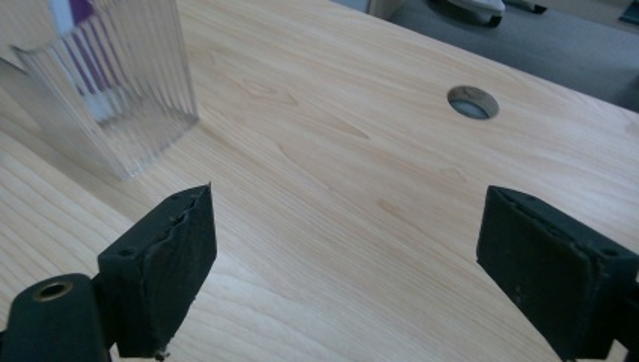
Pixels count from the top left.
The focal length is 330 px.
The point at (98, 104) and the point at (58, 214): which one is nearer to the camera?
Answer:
The point at (98, 104).
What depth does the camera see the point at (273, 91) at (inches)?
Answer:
12.0 inches.
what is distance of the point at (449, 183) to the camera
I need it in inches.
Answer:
10.0 inches.
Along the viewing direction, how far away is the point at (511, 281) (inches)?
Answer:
3.2 inches.
